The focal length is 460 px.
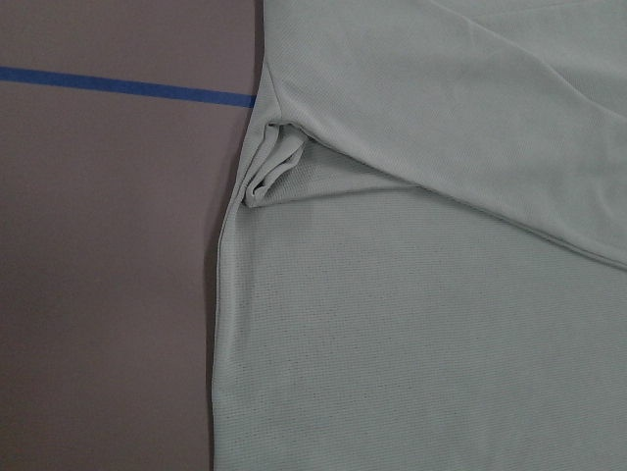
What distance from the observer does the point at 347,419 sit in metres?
0.305

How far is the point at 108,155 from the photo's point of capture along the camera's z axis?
0.999 ft

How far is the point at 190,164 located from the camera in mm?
317

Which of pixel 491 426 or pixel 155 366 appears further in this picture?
pixel 491 426

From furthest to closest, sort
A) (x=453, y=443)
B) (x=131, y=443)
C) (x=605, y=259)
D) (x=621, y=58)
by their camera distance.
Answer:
(x=621, y=58)
(x=605, y=259)
(x=453, y=443)
(x=131, y=443)

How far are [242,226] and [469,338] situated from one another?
0.611 feet

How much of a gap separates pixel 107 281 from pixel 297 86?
193 mm

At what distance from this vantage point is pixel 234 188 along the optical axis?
0.315 m

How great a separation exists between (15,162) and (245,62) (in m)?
0.171

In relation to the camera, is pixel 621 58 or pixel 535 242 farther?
pixel 621 58

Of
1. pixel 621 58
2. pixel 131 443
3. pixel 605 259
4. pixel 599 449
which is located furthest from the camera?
pixel 621 58

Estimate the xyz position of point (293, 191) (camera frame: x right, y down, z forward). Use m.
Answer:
(-0.015, -0.033, 0.329)

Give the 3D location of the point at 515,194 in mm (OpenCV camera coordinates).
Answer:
(165, -36, 374)

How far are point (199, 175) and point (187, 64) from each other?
0.085 metres

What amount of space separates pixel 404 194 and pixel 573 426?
0.715 ft

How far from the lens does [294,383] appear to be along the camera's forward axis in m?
0.302

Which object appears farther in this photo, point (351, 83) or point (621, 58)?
point (621, 58)

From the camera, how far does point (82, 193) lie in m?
0.296

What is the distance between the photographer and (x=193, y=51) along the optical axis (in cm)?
33.4

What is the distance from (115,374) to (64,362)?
30 mm

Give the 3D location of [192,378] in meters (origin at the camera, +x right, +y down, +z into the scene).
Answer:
(-0.077, 0.088, 0.288)

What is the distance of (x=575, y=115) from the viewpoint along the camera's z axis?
1.331 feet

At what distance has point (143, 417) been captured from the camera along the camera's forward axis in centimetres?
27.7
